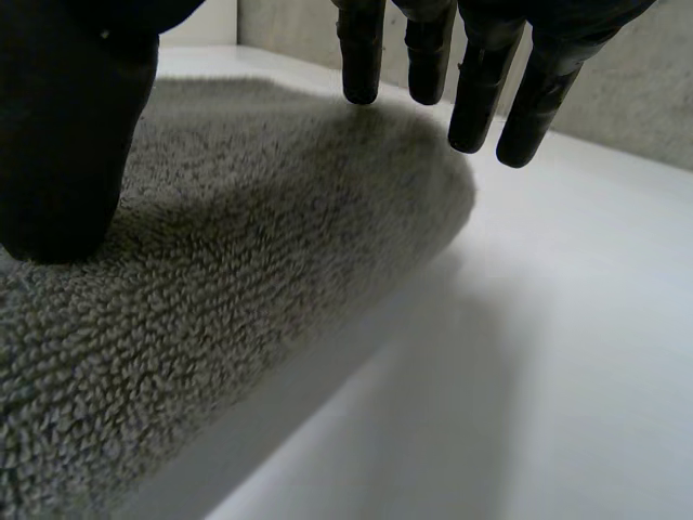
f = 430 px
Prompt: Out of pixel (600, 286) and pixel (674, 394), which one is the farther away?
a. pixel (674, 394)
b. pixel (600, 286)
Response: b

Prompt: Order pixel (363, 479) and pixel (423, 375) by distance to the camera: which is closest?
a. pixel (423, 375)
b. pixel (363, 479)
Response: b

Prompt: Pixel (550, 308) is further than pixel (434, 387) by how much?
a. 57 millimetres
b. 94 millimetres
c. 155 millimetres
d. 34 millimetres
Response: a

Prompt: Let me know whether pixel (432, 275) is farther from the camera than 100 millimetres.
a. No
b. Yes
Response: b

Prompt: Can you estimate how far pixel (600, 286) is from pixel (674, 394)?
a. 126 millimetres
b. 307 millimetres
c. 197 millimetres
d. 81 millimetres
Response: d

